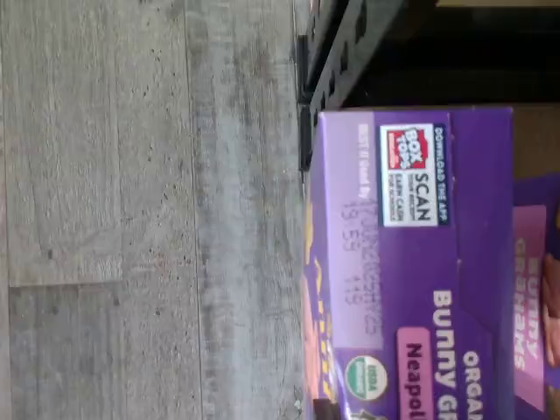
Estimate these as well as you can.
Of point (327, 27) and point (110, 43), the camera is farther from point (110, 43).
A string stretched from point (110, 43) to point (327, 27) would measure 21 centimetres.
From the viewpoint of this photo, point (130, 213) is 41 centimetres away.
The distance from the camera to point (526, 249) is 28 centimetres.
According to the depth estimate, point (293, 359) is 42 centimetres from the camera.
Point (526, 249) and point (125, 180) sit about 29 centimetres from each other.
